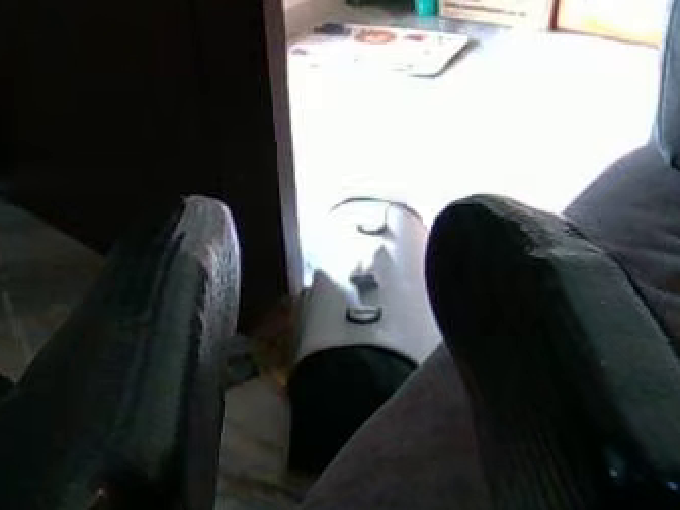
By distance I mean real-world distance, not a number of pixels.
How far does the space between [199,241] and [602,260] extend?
0.040 meters

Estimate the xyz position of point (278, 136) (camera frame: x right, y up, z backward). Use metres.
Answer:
(-0.082, 0.160, -1.083)

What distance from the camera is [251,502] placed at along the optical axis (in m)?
1.088

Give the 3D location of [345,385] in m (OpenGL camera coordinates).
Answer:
(0.005, -0.151, -0.984)

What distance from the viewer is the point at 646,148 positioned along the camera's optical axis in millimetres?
718

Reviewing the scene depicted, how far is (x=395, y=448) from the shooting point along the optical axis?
1.403 feet

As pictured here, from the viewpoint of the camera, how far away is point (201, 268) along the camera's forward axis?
8.1 centimetres

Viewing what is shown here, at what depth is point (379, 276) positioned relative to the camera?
3.513 feet

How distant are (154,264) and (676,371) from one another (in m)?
0.047

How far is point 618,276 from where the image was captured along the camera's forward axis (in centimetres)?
7.9

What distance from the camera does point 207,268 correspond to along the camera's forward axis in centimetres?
8.2

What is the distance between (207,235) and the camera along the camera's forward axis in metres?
0.089

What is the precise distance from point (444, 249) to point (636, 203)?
0.575 m

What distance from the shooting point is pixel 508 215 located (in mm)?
93

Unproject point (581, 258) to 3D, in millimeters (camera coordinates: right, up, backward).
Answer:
(23, 0, -80)
